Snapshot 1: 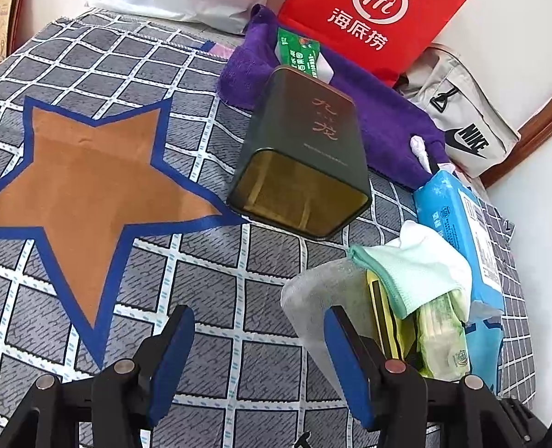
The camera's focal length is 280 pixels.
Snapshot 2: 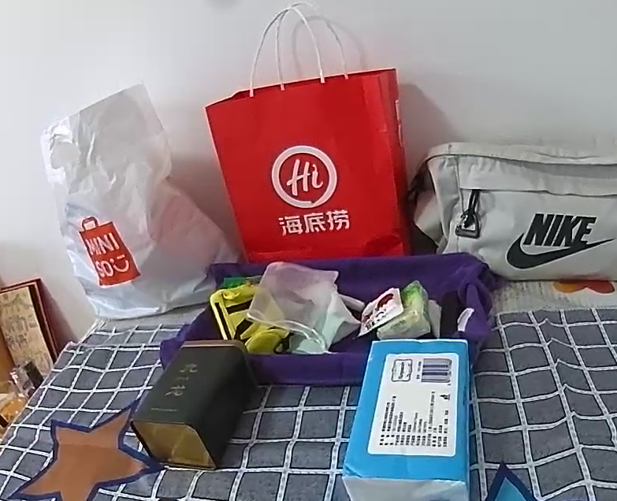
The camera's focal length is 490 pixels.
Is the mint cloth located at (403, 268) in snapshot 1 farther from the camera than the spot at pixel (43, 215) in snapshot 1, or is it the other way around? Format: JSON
{"result": "mint cloth located at (403, 268) in snapshot 1"}
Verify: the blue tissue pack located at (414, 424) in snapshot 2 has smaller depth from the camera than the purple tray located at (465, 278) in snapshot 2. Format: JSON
{"result": true}
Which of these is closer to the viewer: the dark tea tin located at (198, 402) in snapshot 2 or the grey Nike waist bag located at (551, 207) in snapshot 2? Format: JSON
{"result": "dark tea tin"}
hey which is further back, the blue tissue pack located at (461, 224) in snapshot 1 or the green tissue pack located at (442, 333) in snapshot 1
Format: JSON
{"result": "blue tissue pack"}
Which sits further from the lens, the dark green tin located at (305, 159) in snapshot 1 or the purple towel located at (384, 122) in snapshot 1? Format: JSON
{"result": "purple towel"}
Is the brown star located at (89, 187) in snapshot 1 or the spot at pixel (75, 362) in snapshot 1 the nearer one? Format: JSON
{"result": "spot at pixel (75, 362) in snapshot 1"}
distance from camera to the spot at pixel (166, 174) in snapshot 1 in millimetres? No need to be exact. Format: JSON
{"result_mm": 176}
